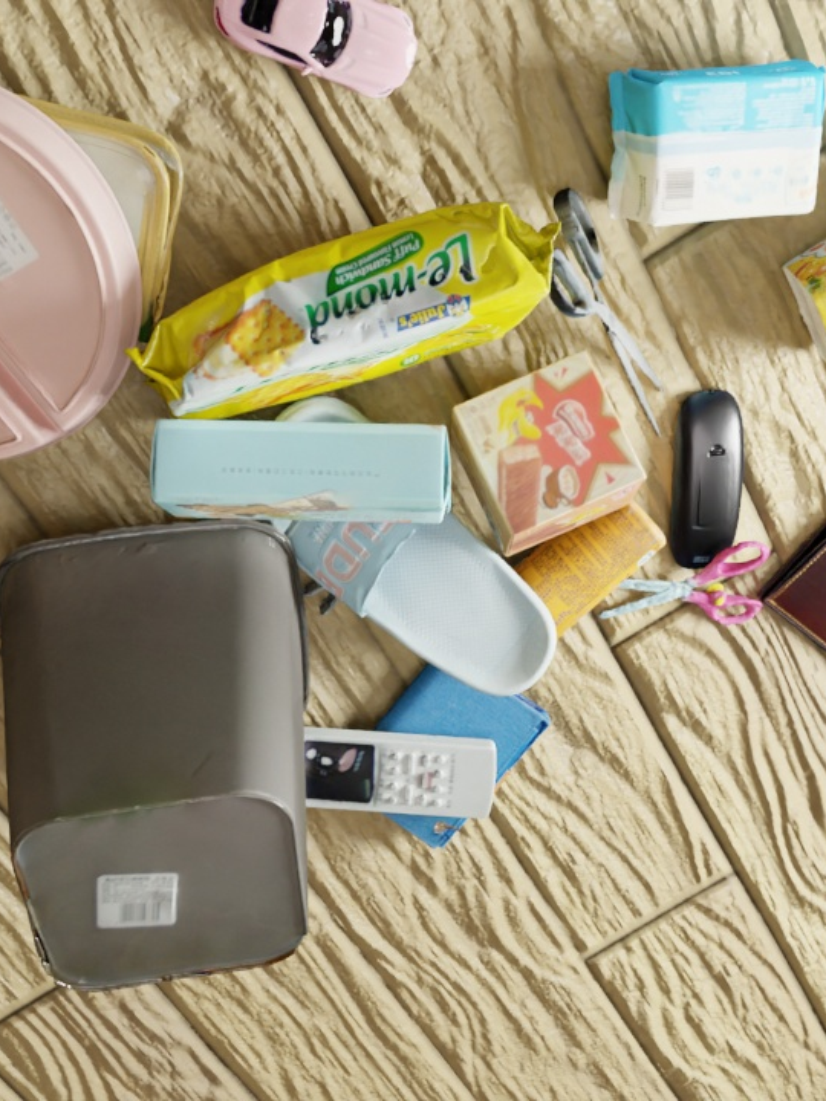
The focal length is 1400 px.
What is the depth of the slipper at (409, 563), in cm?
91.1
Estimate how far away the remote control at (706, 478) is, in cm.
99.4
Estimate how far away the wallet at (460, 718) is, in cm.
102.6
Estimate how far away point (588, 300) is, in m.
0.896
